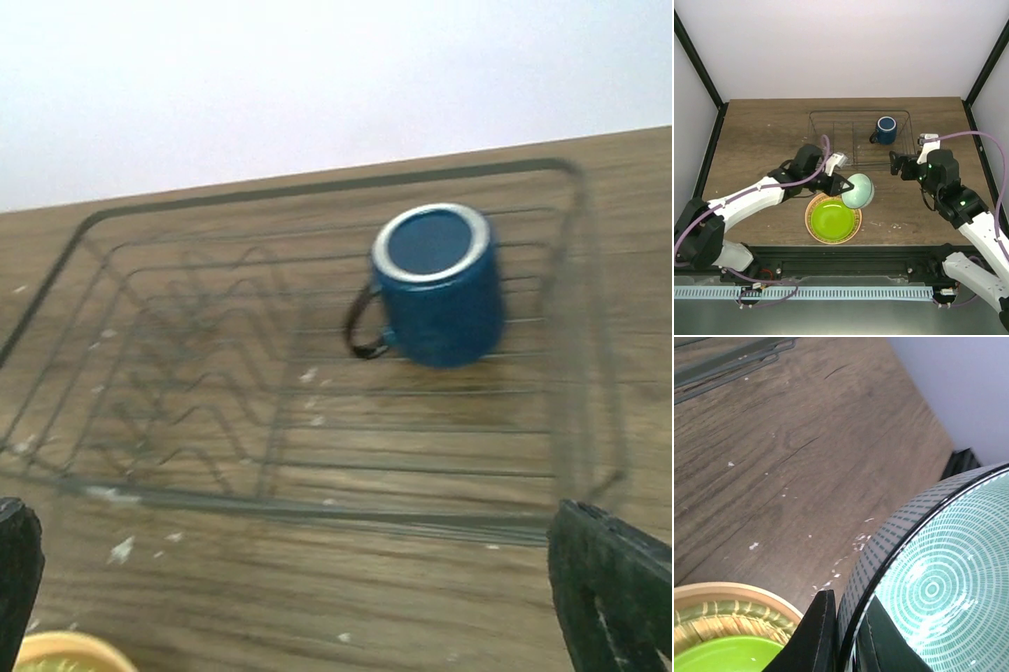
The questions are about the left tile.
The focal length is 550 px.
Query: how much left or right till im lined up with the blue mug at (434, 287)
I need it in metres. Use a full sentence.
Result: To line the gripper up with the blue mug at (434, 287), it needs to move 0.088 metres right.
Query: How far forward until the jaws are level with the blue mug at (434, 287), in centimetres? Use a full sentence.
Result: Ignoring sideways offset, the blue mug at (434, 287) is ahead of the fingertips along the approach axis by 25.1 centimetres.
